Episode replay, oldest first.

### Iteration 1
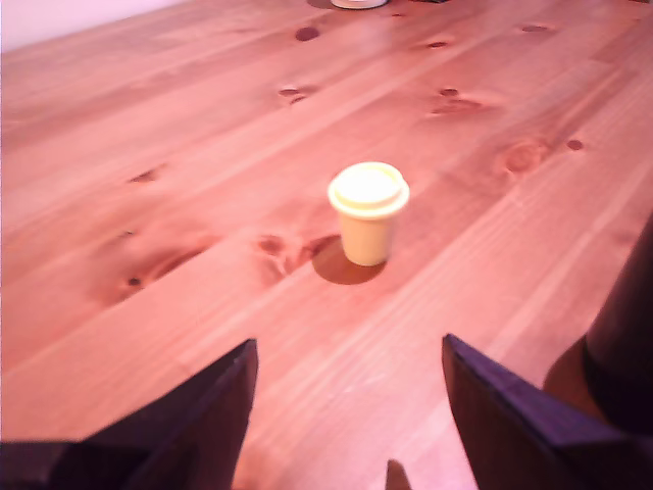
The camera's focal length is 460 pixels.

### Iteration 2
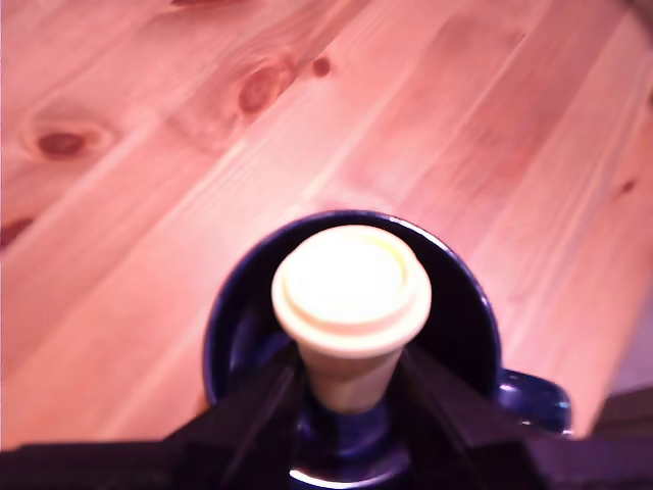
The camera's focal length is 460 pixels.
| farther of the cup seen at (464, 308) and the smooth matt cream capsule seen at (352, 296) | the cup |
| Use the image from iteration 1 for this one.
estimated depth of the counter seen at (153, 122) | 35 cm |
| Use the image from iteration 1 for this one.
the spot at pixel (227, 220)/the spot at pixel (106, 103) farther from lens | the spot at pixel (106, 103) |
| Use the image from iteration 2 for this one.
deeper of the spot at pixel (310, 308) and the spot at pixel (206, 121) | the spot at pixel (206, 121) |
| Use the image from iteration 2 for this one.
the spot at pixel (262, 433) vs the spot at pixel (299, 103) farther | the spot at pixel (299, 103) |
